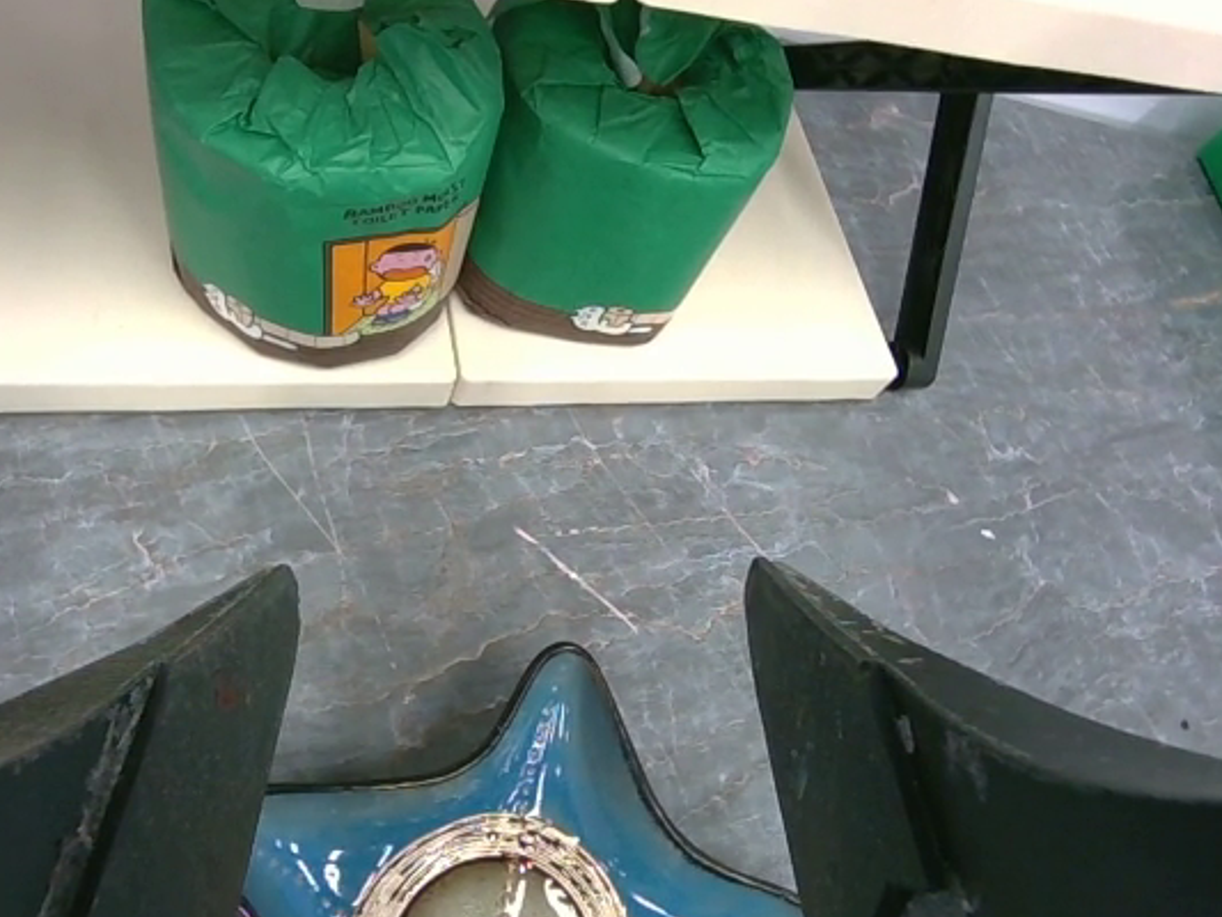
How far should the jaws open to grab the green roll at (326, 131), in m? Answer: Looks like 0.104 m.
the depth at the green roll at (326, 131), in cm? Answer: It's 26.7 cm away.
